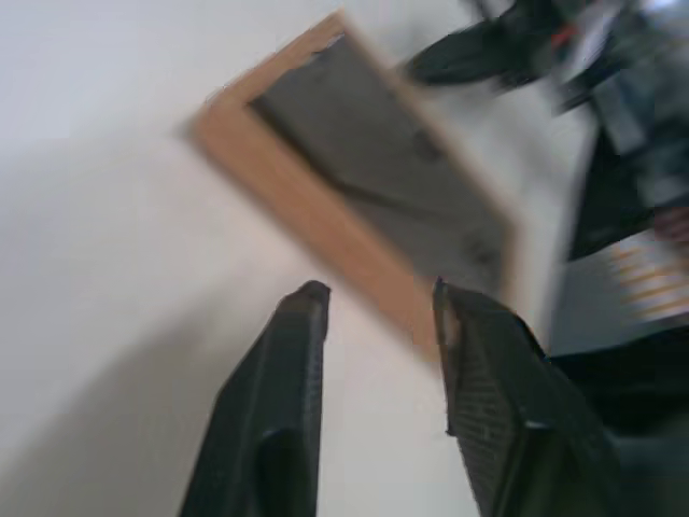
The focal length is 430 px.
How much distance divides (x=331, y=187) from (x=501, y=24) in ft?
0.577

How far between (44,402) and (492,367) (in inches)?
3.95

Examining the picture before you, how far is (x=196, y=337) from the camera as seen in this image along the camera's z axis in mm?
128

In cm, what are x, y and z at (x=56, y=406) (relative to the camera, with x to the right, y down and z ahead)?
(-6.8, 3.5, 10.0)

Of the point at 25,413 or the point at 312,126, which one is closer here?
the point at 25,413

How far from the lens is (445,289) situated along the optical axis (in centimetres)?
9.4

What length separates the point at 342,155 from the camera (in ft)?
0.593

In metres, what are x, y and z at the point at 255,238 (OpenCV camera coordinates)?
(-0.033, -0.008, 0.160)

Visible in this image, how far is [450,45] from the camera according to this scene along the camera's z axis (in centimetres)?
26.4

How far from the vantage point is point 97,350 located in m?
0.109

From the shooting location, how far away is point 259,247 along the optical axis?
160 millimetres

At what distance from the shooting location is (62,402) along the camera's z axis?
0.101 meters

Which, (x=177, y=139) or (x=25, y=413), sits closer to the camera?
(x=25, y=413)

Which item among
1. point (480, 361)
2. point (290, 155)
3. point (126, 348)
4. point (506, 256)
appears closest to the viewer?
point (480, 361)

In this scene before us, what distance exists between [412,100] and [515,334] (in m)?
0.198

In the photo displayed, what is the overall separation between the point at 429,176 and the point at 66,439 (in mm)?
185

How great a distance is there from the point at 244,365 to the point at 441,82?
25.3 centimetres

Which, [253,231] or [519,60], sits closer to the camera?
[253,231]

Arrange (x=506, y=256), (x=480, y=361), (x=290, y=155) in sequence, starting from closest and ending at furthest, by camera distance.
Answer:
(x=480, y=361) < (x=290, y=155) < (x=506, y=256)

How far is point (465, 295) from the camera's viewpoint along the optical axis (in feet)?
0.294

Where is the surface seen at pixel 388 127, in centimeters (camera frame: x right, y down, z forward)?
(2.2, -6.6, 21.0)

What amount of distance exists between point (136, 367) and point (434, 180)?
166 mm

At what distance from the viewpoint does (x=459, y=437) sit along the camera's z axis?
0.275 feet
